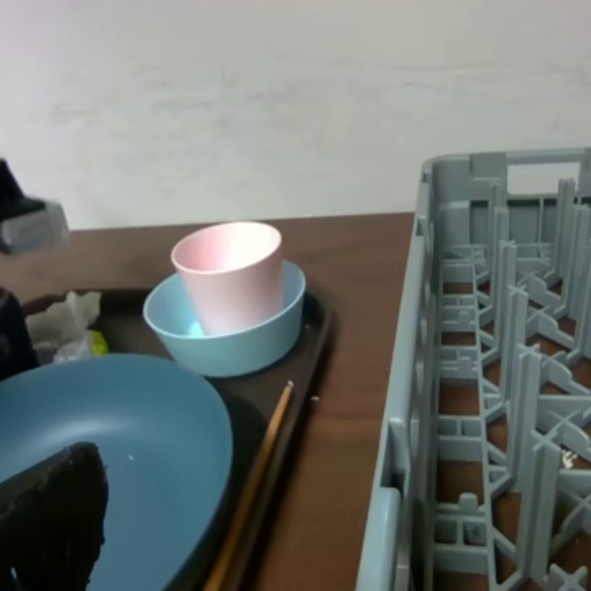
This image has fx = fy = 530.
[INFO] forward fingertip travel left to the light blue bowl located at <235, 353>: 23.9cm
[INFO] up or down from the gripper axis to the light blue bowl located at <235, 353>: down
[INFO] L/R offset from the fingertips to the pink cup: left 8.2cm
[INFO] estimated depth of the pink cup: 35.4cm
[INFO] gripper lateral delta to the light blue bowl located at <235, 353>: left 8.3cm
